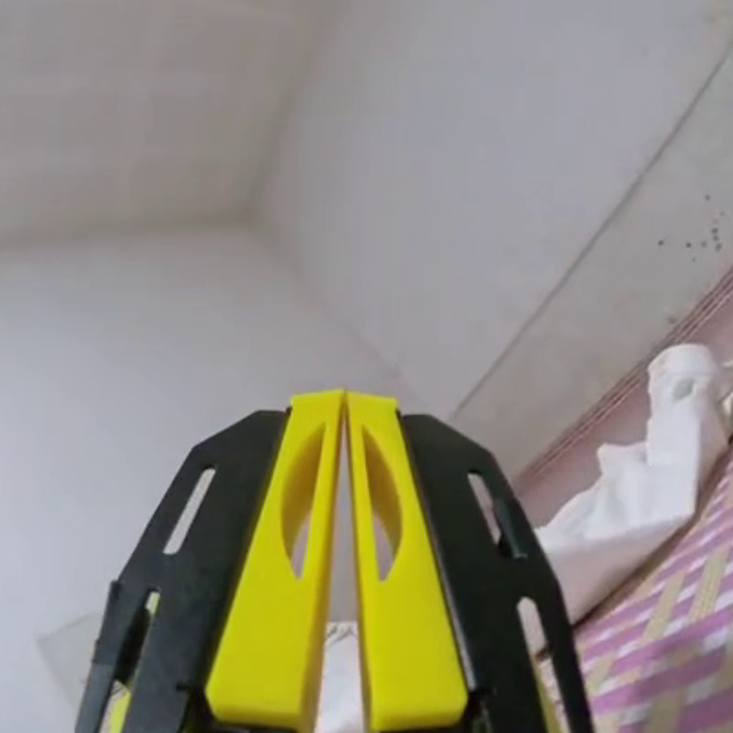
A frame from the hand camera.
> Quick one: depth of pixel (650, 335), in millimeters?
1609 millimeters
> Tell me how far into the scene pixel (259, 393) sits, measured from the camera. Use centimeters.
208.9 centimeters
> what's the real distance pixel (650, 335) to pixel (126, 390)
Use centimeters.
194.1 centimeters
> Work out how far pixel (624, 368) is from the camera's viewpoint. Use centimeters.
170.3 centimeters
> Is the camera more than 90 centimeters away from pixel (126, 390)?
yes
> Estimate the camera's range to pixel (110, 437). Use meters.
1.697 meters
